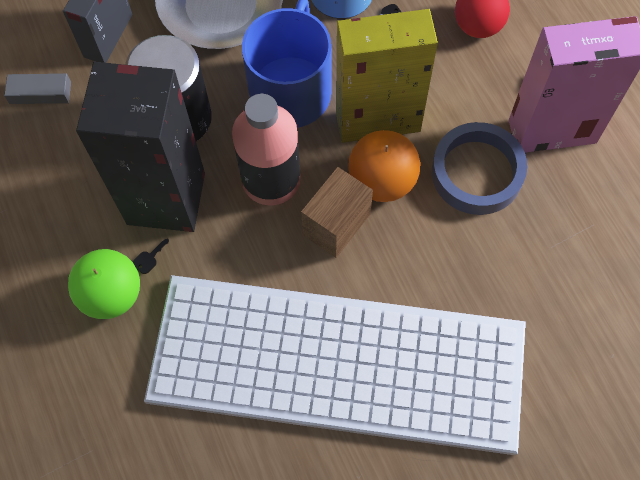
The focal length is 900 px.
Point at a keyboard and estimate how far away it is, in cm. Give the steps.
Position in the image: (340, 364)
Edges: (157, 338), (521, 388)
Size in the image = sqrt((521 - 157)^2 + (388 - 338)^2) = 367 px
Physical size ≈ 35.6 cm
Distance from the camera = focal length * physical size / size in the image = 900 * 35.6 / 367 = 87.3 cm
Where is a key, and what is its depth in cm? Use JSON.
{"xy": [148, 258], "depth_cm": 92.8}
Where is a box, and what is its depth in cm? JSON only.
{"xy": [575, 83], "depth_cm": 84.7}
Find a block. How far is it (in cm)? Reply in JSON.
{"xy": [336, 212], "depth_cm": 88.2}
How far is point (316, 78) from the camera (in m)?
0.914
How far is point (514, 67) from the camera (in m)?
1.013
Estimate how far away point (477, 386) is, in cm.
86.1
